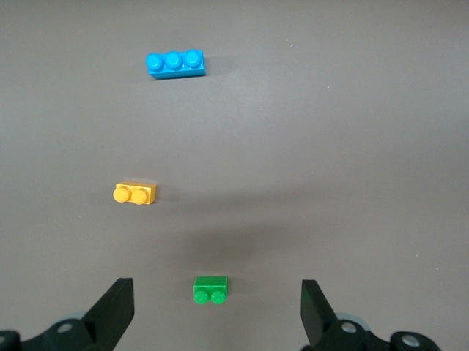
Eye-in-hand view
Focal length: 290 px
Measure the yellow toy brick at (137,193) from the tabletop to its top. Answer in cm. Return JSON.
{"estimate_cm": 5.1}

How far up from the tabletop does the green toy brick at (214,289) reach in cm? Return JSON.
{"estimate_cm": 5.5}

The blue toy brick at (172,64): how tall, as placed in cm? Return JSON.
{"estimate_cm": 5.2}

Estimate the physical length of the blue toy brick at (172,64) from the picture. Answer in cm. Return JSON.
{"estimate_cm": 9.4}

